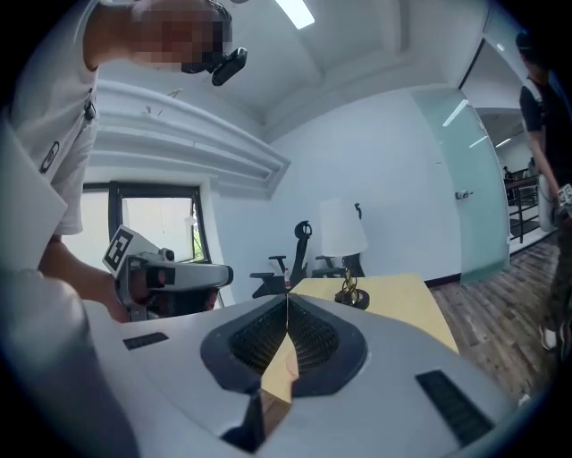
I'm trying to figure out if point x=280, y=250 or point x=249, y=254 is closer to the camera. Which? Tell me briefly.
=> Point x=249, y=254.
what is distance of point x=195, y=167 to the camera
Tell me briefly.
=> Close to 1.17 meters.
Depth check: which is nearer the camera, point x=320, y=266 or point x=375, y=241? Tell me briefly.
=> Point x=375, y=241.
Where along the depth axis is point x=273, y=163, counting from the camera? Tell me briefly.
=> Roughly 1.79 meters from the viewpoint.
